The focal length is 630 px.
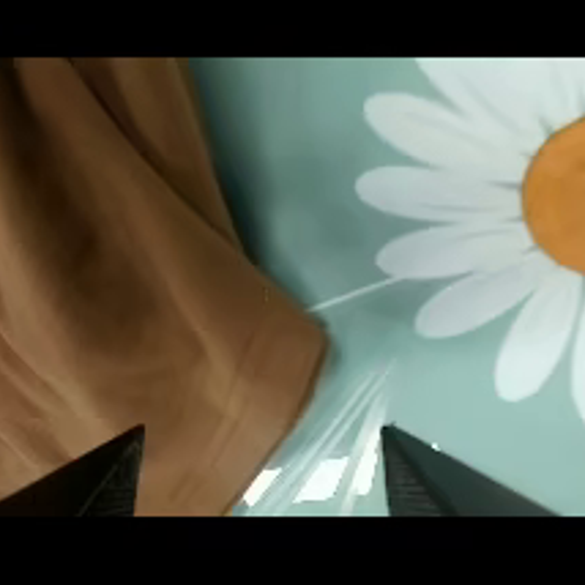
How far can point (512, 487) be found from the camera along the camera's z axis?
206mm

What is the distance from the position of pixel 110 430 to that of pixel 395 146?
0.586 feet

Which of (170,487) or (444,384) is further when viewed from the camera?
(170,487)

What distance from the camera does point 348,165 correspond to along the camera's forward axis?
0.181 m

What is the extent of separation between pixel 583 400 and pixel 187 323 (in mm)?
133

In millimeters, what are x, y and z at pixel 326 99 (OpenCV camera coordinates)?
(9, -53, 175)

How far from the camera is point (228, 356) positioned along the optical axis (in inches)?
9.07

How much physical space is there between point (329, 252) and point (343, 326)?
27mm

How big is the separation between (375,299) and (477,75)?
0.071 m

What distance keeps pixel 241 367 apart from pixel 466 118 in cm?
11.7

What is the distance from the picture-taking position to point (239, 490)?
0.270 metres

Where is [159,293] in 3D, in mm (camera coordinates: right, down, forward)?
(-49, 0, 232)

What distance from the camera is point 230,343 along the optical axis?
0.226 m

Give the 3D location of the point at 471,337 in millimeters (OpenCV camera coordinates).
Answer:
(53, 13, 188)

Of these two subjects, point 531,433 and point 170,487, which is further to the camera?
point 170,487

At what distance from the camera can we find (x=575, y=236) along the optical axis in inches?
6.26

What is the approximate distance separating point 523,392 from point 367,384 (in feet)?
0.165

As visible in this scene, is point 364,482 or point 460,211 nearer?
point 460,211

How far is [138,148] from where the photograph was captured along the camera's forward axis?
20.8cm

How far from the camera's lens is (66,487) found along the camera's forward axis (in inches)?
5.52

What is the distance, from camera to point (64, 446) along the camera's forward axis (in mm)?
310
